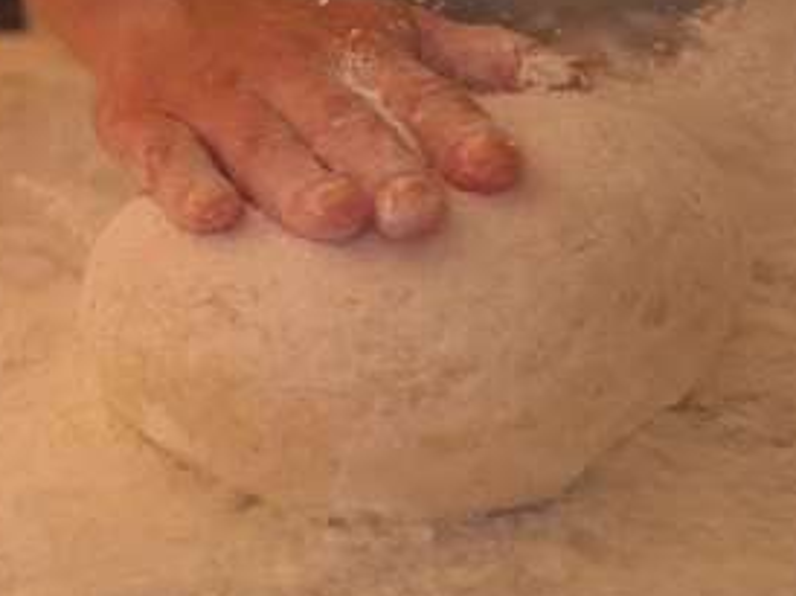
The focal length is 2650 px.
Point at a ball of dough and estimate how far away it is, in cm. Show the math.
Position in the image: (431, 327)
Opposite edges: (106, 396), (745, 257)
Span in the image = sqrt((745 - 106)^2 + (396 - 257)^2) = 654 px
Actual span ≈ 22.0 cm
Depth = focal length * actual span / span in the image = 2650 * 22.0 / 654 = 89.1 cm
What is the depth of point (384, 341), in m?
0.878
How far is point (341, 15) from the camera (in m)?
1.003
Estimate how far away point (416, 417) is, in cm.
88.1
